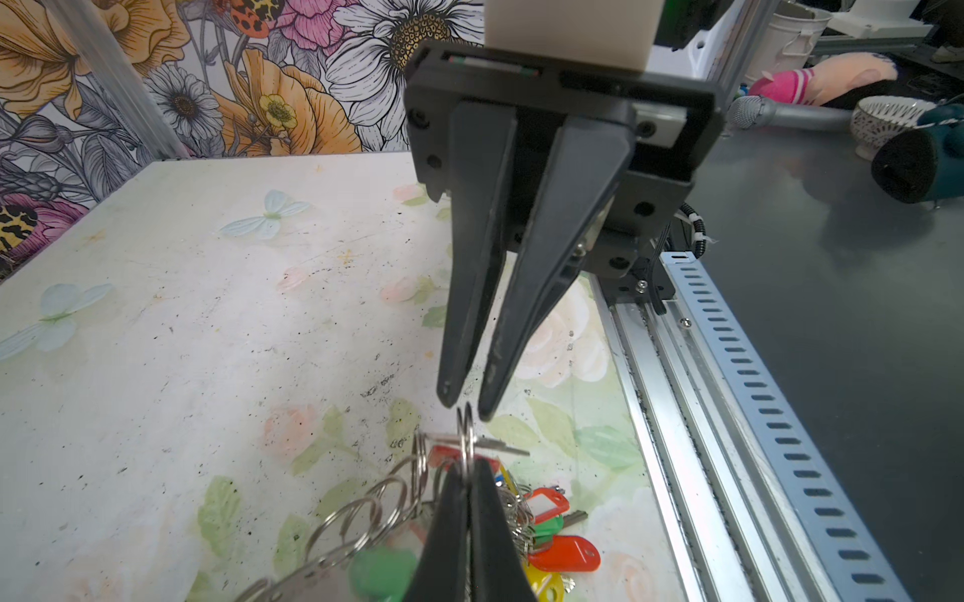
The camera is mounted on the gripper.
Which way sideways should the pink plush toy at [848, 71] move so that it sits halfway across the photo horizontally? Return JSON. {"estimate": "left"}
Which is true of the pink plush toy compared with the red tag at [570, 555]: it is farther from the camera, or it is closer to the camera? Return JSON. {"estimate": "farther"}
Pretend the robot grabs the white bucket at [798, 23] and brings it to the red tag. Does the gripper carry it left or right in the frame? Return JSON. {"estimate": "left"}
The white bucket at [798, 23] doesn't move, so does the red tag have to travel farther from the camera or closer to the camera to get to it? Return JSON. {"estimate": "farther"}
